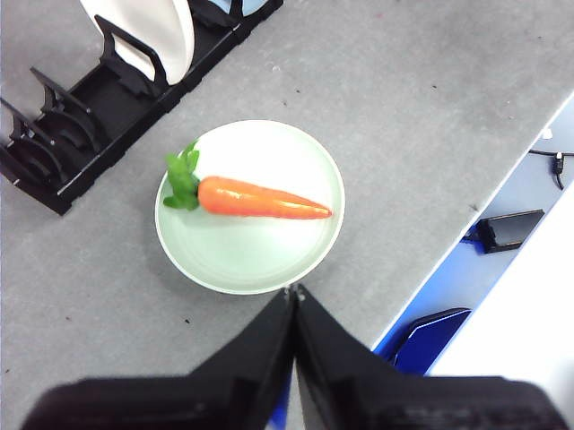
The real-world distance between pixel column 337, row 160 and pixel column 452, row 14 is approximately 26.9 cm.
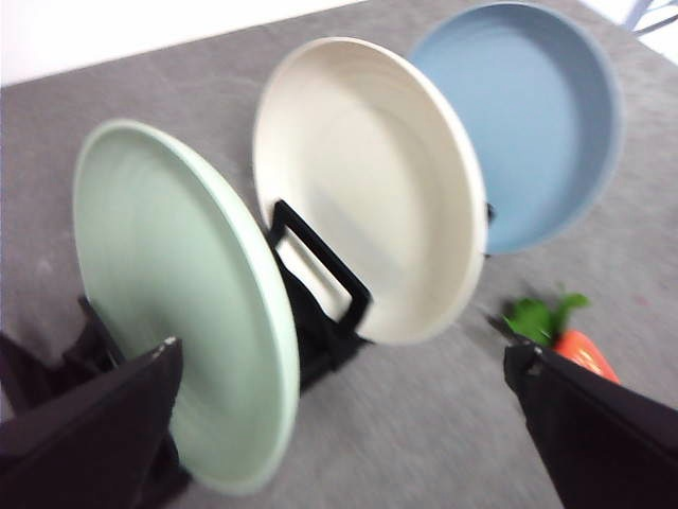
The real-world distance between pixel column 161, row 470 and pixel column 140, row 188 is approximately 17.3 cm.
